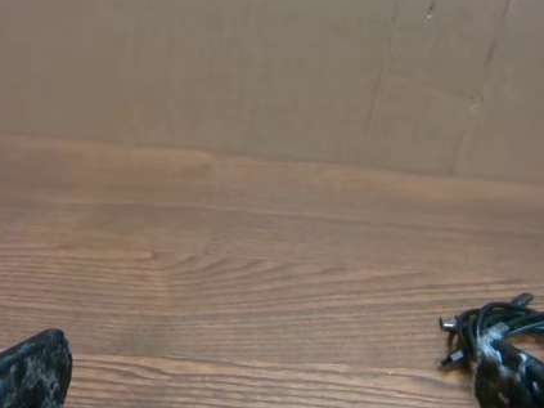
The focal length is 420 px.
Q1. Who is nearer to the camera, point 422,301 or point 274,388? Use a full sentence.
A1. From the camera's viewpoint, the closer of point 422,301 and point 274,388 is point 274,388.

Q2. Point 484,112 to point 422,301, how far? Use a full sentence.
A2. The actual distance between point 484,112 and point 422,301 is close to 35.6cm.

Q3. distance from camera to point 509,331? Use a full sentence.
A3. The estimated depth of point 509,331 from the camera is 32.7cm.

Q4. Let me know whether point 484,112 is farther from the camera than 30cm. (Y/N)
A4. Y

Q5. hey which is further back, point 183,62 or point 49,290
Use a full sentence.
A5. From the camera's viewpoint, the farther of point 183,62 and point 49,290 is point 183,62.

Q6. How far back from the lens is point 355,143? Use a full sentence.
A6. Point 355,143 sits 61.5cm from the camera.

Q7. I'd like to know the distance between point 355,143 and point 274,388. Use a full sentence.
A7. The direct distance between point 355,143 and point 274,388 works out to 41.3cm.

